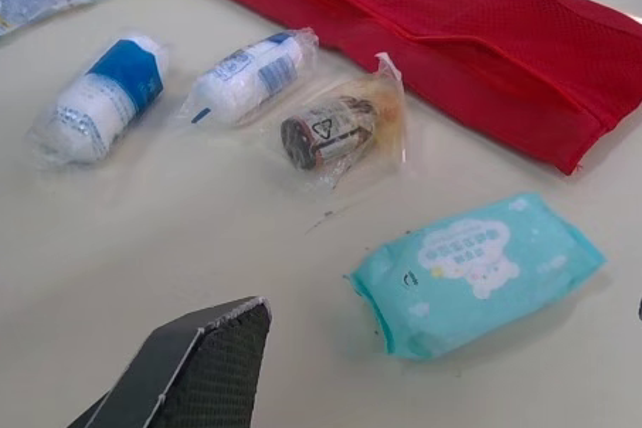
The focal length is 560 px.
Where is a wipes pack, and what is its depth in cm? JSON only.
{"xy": [476, 271], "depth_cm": 21.2}
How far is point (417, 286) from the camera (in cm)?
20.6
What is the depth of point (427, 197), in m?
0.265
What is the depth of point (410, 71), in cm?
31.9
